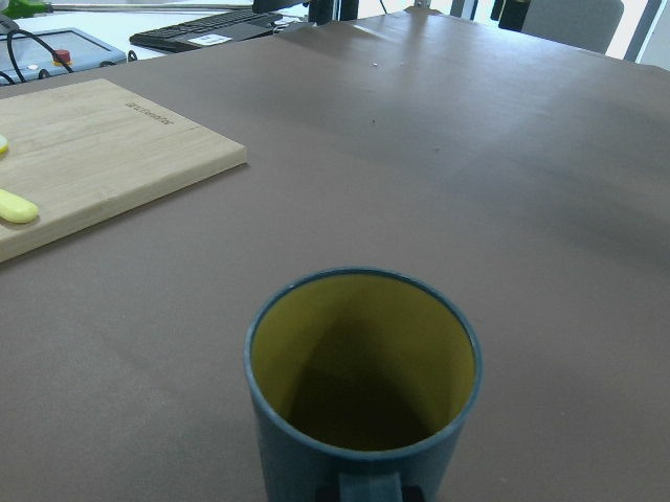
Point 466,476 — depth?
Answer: 0.24m
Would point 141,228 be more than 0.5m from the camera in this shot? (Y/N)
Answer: N
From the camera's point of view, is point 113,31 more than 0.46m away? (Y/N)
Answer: Y
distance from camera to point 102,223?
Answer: 0.37m
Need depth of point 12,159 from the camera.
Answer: 0.40m
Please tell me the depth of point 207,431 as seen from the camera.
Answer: 0.25m
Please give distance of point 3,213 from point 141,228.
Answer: 0.09m
